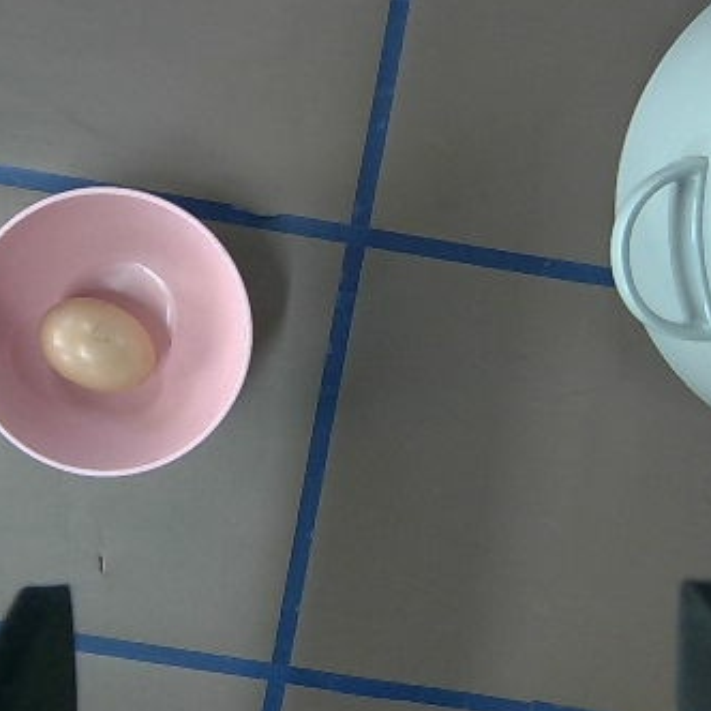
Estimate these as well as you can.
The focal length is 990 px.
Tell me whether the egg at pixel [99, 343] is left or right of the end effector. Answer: Left for the egg at pixel [99, 343].
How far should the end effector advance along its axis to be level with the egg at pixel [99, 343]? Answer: 31.6cm or so.
